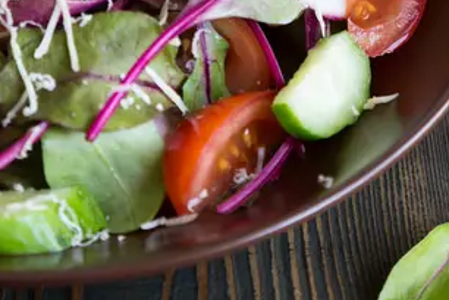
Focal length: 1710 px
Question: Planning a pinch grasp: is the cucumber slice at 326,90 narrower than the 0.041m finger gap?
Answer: yes

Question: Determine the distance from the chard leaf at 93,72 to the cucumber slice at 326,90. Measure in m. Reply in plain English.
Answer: The direct distance between the chard leaf at 93,72 and the cucumber slice at 326,90 works out to 0.064m.

